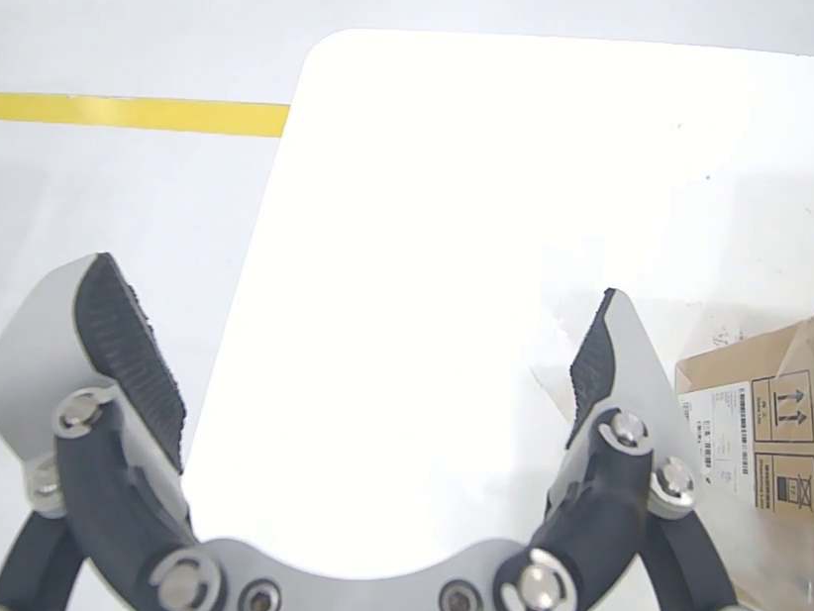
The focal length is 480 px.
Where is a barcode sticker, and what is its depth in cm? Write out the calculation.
Location: (715, 416)
Edge pixels: (715, 388), (720, 486)
Size in pixels = sqrt((720 - 715)^2 + (486 - 388)^2) = 98 px
True size: about 5.7 cm
Distance from the camera = focal length * true size / size in pixels = 480 * 5.7 / 98 = 27.9 cm
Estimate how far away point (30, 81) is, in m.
1.42
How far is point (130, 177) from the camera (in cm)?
125.1
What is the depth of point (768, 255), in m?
0.37
